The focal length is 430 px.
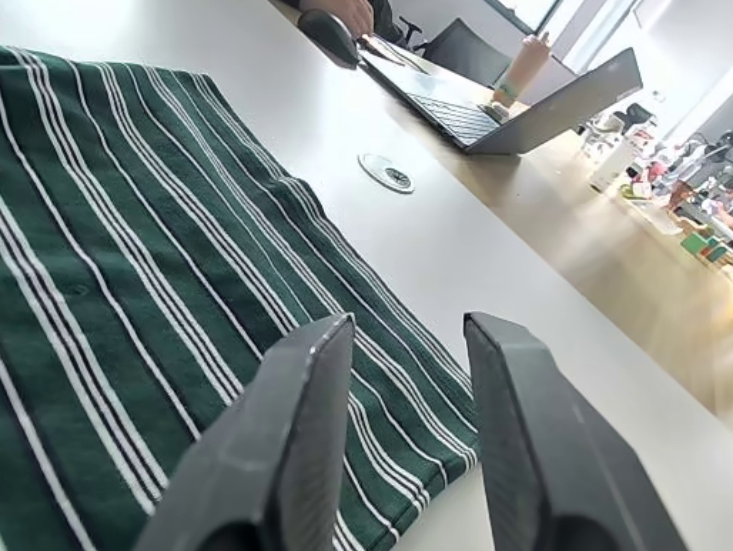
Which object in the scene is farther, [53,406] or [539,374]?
[53,406]

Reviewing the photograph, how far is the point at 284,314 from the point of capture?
0.209 meters

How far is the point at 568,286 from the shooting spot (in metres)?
0.459

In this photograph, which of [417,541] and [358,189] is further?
[358,189]

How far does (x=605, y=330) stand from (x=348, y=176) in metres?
0.297

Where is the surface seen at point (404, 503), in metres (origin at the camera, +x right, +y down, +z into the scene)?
(0.015, 0.090, 0.163)

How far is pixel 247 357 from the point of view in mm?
181

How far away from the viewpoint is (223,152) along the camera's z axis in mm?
300

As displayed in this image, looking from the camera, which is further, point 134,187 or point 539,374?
point 134,187

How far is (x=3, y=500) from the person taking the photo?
0.374 ft

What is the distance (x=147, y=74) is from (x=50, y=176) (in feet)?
0.442

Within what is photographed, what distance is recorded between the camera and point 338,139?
1.421 ft

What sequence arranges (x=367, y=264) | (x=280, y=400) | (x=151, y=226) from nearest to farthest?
1. (x=280, y=400)
2. (x=151, y=226)
3. (x=367, y=264)

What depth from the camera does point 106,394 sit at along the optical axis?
0.144 m

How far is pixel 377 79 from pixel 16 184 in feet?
1.977

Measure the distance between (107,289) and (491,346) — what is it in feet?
0.507

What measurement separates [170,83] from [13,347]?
0.236 meters

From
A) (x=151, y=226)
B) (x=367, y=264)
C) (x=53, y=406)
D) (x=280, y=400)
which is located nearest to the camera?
(x=280, y=400)

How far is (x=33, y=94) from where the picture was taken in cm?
22.3

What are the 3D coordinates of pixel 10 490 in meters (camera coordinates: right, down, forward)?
(-0.094, 0.057, 0.116)

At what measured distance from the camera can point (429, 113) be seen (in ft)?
2.233

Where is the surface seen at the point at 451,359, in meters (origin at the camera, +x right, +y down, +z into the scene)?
(0.051, 0.050, 0.253)

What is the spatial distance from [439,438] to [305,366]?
5.88 inches
